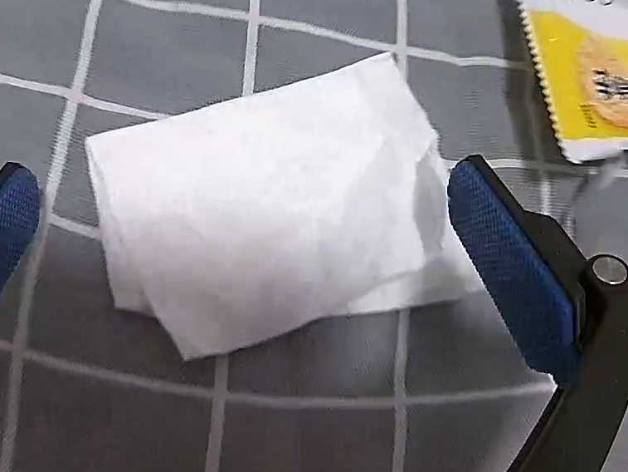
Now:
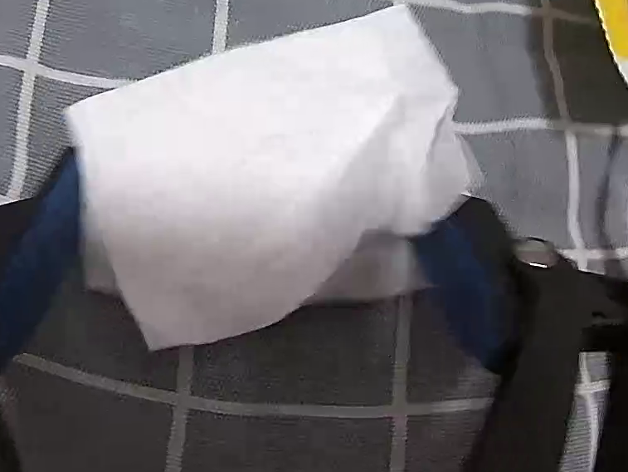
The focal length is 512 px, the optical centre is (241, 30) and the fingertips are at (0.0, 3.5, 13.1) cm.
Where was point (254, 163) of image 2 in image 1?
[264, 194]
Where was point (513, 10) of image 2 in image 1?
[500, 63]
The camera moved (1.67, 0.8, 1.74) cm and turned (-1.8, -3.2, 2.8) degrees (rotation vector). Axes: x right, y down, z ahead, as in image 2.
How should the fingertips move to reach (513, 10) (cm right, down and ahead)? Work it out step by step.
Same point in image 1: (500, 63)
Lens distortion: too large to triangulate
Estimated depth ≈ 13.6 cm
Right of the camera ≈ 8.1 cm
Down from the camera ≈ -0.6 cm
Offset = (right, down, depth) − fingertips = (8.1, -0.6, 13.6) − (0.0, 3.5, 13.1) = (8.1, -4.1, 0.5) cm
Between the fingers? no
